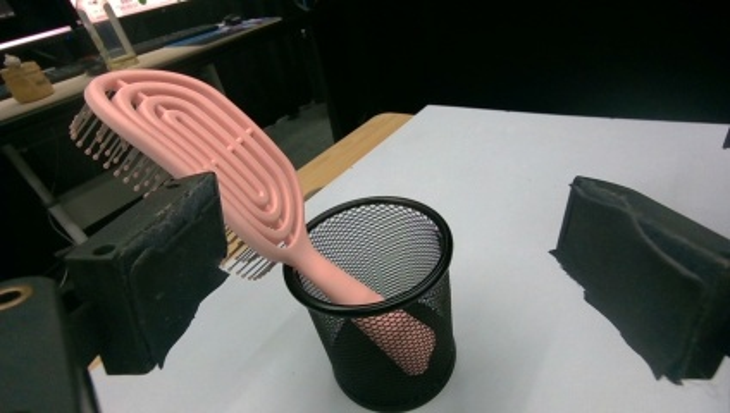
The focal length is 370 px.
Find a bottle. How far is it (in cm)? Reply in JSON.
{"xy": [124, 55], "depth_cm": 107.5}
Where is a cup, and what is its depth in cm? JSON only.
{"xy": [381, 236], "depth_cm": 24.2}
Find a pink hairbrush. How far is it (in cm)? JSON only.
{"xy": [173, 131], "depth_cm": 16.4}
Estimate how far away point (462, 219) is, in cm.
35.1
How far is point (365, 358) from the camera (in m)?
0.195
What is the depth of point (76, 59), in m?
1.250
